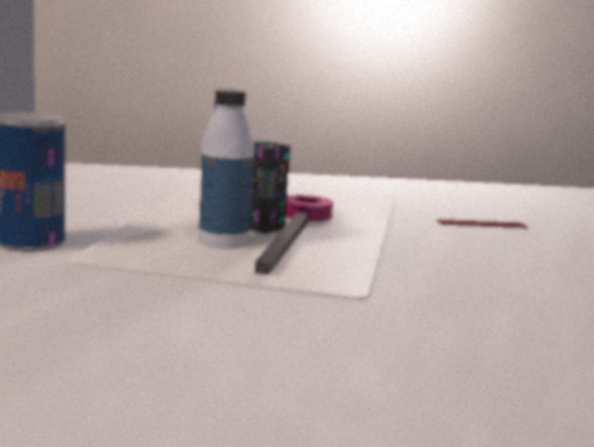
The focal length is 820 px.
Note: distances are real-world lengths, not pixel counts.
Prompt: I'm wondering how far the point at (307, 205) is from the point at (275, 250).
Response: 17.7 centimeters

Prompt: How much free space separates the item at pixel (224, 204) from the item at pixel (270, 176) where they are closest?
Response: 3.3 centimeters

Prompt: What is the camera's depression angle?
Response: 14°

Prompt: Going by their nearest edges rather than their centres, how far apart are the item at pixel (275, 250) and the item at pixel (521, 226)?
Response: 17.2 centimeters

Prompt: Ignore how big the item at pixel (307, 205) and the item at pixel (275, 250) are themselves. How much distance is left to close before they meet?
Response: 1.3 centimeters

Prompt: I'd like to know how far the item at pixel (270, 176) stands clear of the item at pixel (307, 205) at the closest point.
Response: 4.5 centimeters

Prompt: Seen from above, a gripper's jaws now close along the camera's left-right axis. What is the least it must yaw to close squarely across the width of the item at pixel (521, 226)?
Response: 82°

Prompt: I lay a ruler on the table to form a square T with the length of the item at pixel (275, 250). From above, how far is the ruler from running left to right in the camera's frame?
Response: 10°

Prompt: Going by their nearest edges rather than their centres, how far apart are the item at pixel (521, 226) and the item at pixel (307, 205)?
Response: 13.3 centimeters

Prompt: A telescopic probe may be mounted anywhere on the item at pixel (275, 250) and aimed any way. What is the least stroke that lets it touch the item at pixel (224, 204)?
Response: 2.8 centimeters

